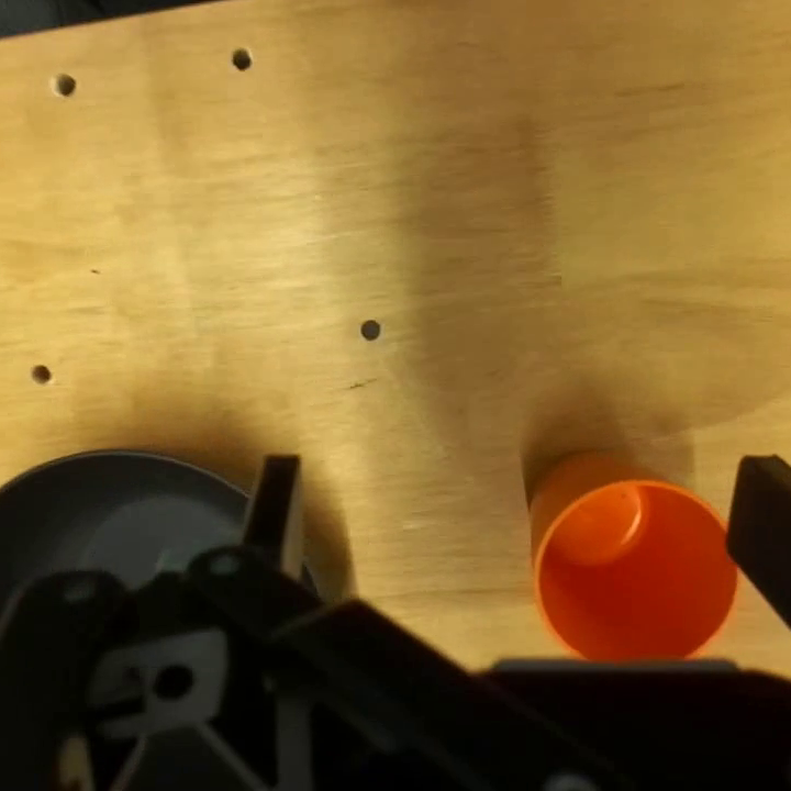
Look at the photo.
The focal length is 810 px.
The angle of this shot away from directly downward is 10 degrees.
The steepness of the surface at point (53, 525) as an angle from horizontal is 61 degrees.
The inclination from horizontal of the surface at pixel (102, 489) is 59 degrees.
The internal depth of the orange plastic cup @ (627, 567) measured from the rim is 69 millimetres.
